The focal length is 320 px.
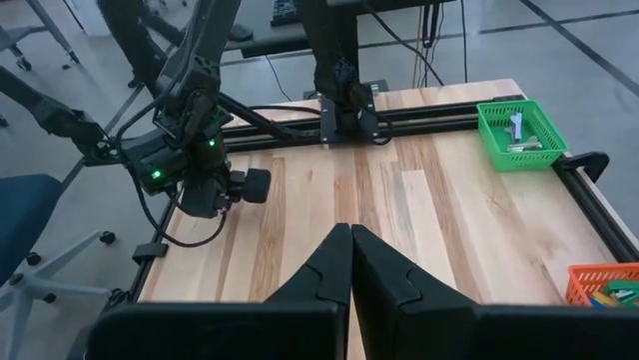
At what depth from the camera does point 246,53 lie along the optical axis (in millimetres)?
1032

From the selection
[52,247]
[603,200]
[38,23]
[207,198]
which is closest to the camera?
[207,198]

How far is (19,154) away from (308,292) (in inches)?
128.13

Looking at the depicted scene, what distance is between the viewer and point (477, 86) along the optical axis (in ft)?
2.58

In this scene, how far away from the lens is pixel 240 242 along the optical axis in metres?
0.57

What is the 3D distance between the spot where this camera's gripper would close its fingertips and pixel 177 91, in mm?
361

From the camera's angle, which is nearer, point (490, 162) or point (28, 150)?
point (490, 162)

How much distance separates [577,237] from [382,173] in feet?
1.06

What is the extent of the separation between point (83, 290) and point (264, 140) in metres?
1.27

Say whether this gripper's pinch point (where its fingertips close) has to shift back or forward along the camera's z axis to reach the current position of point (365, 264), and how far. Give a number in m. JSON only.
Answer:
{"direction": "back", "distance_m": 0.029}

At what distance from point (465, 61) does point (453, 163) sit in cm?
225.0

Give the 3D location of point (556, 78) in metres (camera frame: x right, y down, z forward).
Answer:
(1.615, -0.702, 2.192)

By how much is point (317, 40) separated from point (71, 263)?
1.81m

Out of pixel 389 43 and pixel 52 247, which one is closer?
pixel 52 247

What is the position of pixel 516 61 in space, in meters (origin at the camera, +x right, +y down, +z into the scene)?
(1.472, -0.897, 2.407)

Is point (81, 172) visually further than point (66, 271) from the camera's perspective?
Yes

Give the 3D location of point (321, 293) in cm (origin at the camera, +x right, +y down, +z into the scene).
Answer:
(0.0, 2.1, 6.1)

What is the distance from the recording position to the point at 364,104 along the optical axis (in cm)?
66.2

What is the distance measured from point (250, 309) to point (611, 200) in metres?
2.00

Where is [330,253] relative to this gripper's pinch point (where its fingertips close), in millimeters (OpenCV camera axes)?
(-8, -1, -28)

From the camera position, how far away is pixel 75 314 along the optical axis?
1444 mm

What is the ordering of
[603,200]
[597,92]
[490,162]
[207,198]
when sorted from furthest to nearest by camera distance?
1. [597,92]
2. [490,162]
3. [603,200]
4. [207,198]

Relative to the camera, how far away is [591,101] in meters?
1.98

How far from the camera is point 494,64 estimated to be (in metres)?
2.41

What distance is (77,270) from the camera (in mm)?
1612

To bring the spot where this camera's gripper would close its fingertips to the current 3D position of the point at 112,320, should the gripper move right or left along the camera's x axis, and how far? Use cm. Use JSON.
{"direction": "left", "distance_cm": 3.3}

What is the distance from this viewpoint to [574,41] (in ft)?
8.18
